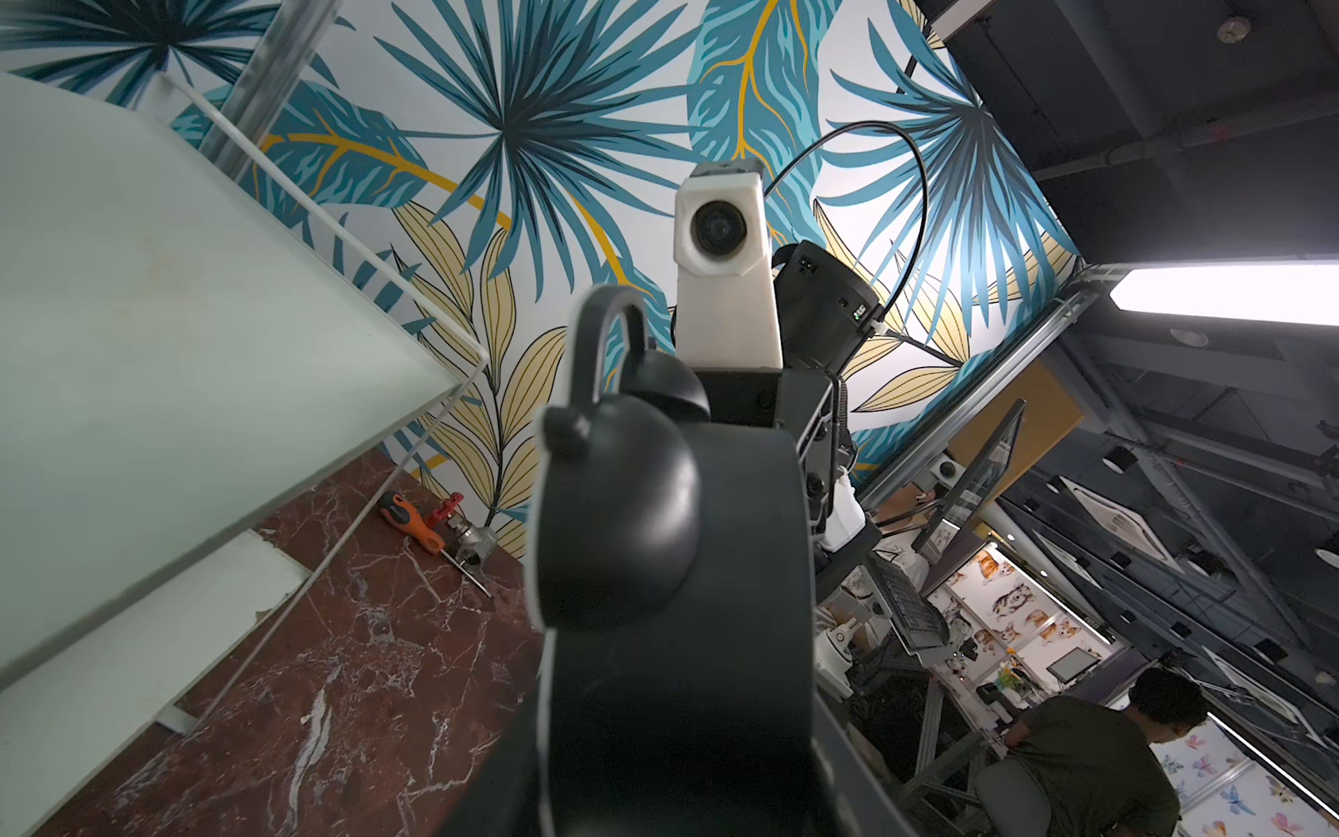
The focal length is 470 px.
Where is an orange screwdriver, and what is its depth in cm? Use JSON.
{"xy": [402, 515], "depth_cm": 61.9}
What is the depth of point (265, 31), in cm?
58.5
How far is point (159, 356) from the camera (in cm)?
15.1
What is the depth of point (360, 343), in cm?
24.3
